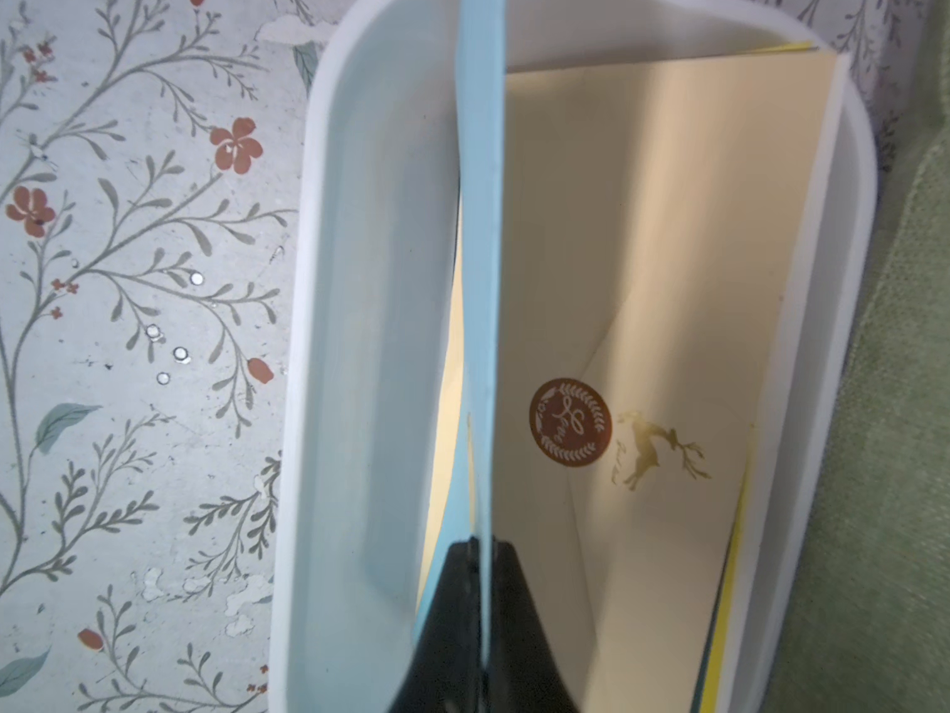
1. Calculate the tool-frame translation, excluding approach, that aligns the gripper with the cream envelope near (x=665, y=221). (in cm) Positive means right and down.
5.5, -5.8
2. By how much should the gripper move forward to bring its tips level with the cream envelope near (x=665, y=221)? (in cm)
6.6
